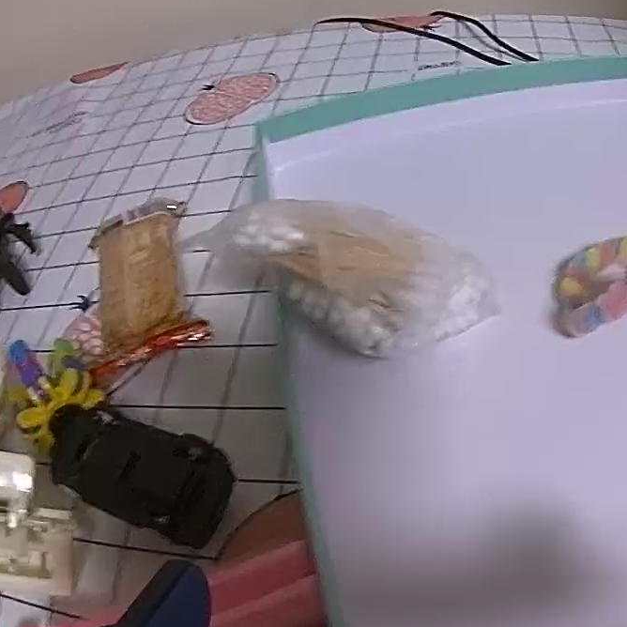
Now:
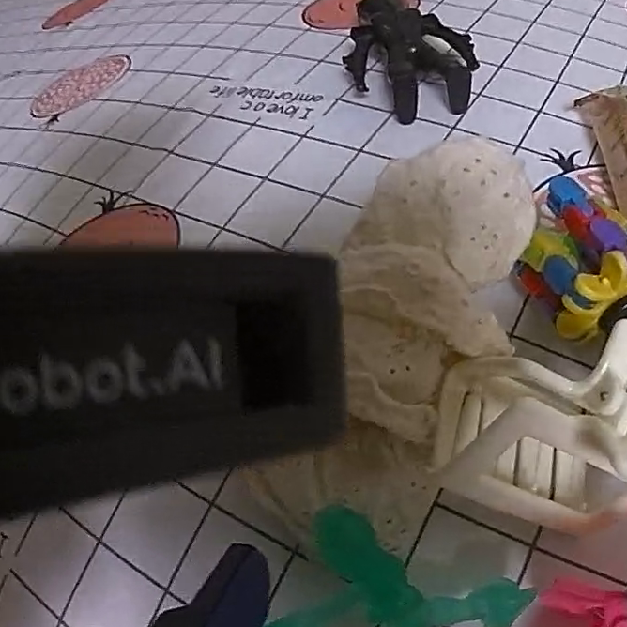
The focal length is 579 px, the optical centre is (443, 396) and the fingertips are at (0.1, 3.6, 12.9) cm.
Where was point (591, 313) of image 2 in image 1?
[41, 434]
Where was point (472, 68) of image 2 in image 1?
[32, 250]
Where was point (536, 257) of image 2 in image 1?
[11, 407]
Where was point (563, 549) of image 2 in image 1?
[65, 605]
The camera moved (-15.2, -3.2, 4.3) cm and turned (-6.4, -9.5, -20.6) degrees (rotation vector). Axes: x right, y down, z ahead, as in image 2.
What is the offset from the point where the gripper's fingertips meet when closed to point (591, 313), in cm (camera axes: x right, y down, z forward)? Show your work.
Match in image 1: (41, 434)
Lens distortion: too large to triangulate
Depth ≈ 15.3 cm
Right of the camera = (x − centre x) × depth / focal length = (591 − 443) × 15.3 / 579 = 3.9 cm
Down from the camera = (y − centre y) × depth / focal length = (313 − 396) × 15.3 / 579 = -2.2 cm
Offset = (right, down, depth) − fingertips = (3.9, -2.2, 15.3) − (0.1, 3.6, 12.9) = (3.8, -5.8, 2.4) cm
Is that point where the fingertips would close? no
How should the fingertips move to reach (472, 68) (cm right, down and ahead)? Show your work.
Match in image 1: (32, 250)
Lens distortion: too large to triangulate
Depth ≈ 23.1 cm
Right of the camera ≈ 1.3 cm
Down from the camera ≈ -14.9 cm
Offset = (right, down, depth) − fingertips = (1.3, -14.9, 23.1) − (0.1, 3.6, 12.9) = (1.2, -18.5, 10.2) cm
Is that point where the fingertips would close? no
